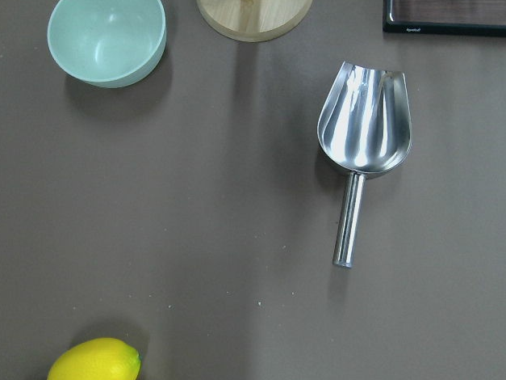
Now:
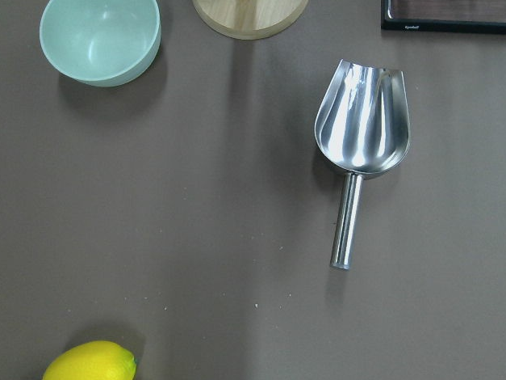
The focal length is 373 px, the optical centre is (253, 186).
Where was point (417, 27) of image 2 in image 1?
[419, 30]
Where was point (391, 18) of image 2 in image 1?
[392, 20]
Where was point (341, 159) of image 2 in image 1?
[344, 159]
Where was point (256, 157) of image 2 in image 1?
[259, 157]
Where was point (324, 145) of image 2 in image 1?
[327, 146]
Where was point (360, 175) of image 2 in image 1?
[362, 175]
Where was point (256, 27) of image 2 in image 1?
[260, 29]
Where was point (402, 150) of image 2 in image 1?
[403, 150]
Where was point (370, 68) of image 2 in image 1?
[372, 70]
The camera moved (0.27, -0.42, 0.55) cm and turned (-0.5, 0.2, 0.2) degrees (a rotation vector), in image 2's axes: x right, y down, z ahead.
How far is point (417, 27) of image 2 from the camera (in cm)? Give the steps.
In image 1: (419, 30)
Lens distortion: small
Without the rotation = (419, 30) rotated by (0.5, -0.2, -0.2) degrees = (418, 26)
Parallax in x = 418 - 417 = 1 px, too small to triangulate
Estimated depth: about 43.6 cm
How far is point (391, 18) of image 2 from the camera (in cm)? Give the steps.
In image 1: (392, 20)
Lens distortion: small
Without the rotation = (392, 20) rotated by (0.5, -0.2, -0.2) degrees = (390, 16)
Parallax in y = 16 - 18 = -2 px, too small to triangulate
Estimated depth: about 43.2 cm
